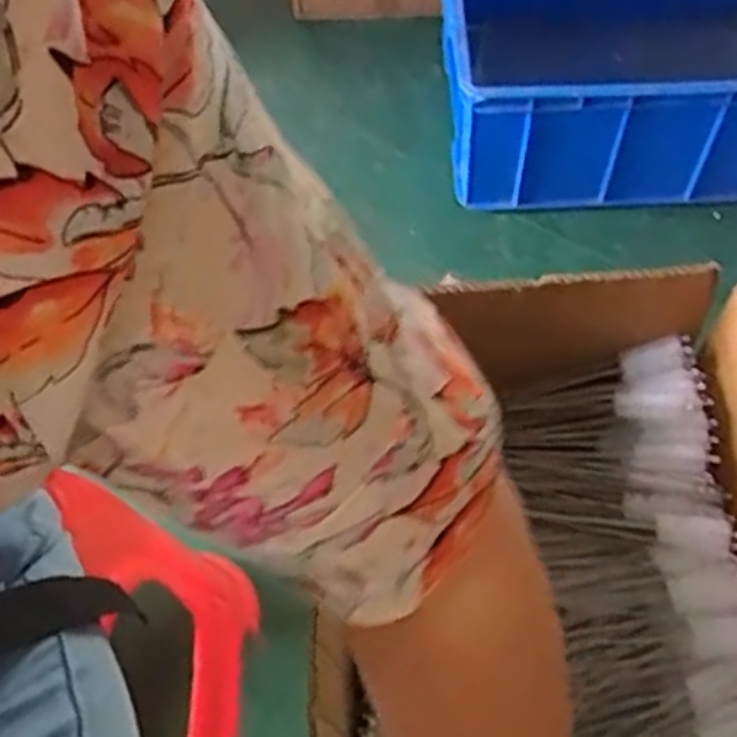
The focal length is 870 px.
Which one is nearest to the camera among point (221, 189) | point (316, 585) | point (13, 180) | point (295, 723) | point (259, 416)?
point (13, 180)

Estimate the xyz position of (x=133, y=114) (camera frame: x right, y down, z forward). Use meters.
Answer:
(-0.043, -0.047, 0.157)

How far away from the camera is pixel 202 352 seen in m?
0.198

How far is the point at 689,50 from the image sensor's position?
1.300 m

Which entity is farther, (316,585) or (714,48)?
(714,48)

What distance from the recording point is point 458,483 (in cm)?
26.8

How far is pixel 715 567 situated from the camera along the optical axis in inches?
24.52

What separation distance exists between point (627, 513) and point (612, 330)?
14.3cm

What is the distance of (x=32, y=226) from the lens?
0.154 meters

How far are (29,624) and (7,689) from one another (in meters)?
0.031

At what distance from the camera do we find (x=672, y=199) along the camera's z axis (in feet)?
3.916

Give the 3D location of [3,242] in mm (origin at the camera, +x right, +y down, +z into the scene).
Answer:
(-64, -23, 154)

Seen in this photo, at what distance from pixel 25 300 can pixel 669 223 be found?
1162mm

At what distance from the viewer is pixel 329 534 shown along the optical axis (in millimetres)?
248

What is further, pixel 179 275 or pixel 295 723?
pixel 295 723

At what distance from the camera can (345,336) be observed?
0.737 feet

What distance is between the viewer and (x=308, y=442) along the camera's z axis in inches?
8.94

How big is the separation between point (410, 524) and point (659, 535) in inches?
17.82

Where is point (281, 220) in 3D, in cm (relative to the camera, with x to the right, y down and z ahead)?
(-2.0, -3.4, 20.0)

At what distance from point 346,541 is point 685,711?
0.455 m

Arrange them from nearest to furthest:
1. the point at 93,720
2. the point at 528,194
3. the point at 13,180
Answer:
the point at 13,180 < the point at 93,720 < the point at 528,194

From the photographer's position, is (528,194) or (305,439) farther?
(528,194)

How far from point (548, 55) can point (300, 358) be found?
1276 mm
